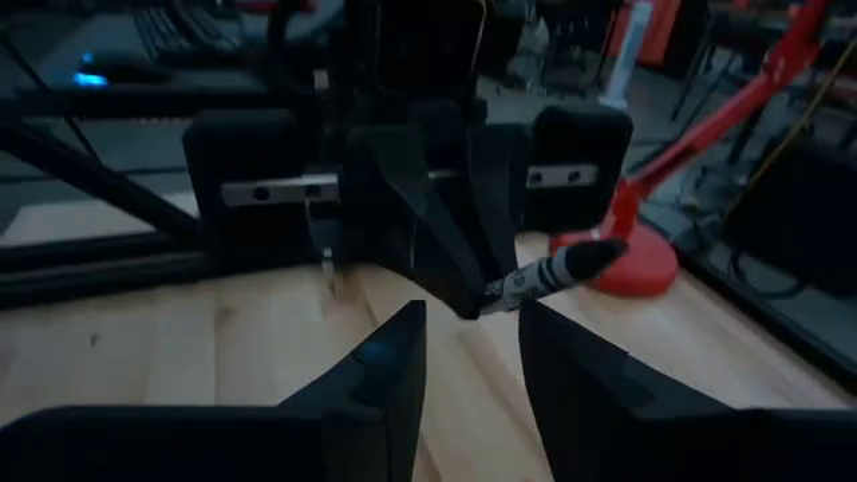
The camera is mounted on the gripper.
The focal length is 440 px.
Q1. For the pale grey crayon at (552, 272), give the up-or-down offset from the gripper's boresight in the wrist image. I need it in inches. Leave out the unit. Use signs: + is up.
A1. 0.6

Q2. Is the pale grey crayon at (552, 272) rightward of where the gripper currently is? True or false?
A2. True.

